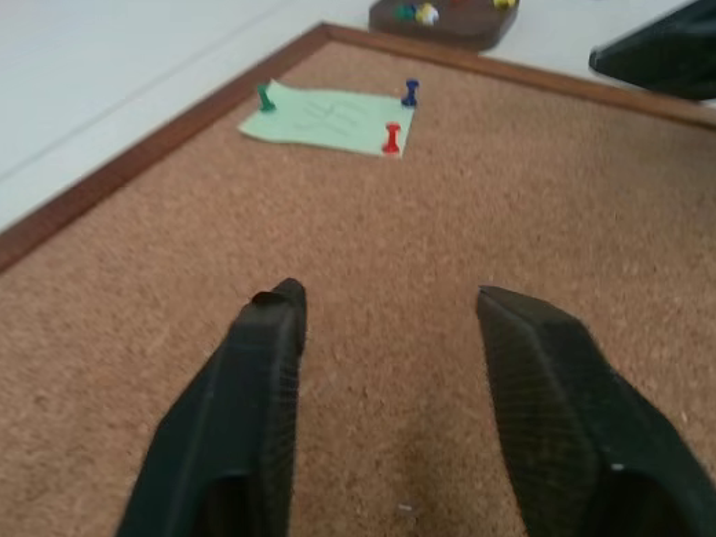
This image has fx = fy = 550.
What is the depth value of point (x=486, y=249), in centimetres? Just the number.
19.2
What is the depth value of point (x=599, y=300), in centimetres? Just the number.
17.6
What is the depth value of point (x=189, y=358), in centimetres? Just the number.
16.1
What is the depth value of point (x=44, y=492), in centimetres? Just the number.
13.3
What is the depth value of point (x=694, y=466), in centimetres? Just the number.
6.8
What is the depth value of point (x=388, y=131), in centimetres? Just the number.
23.4
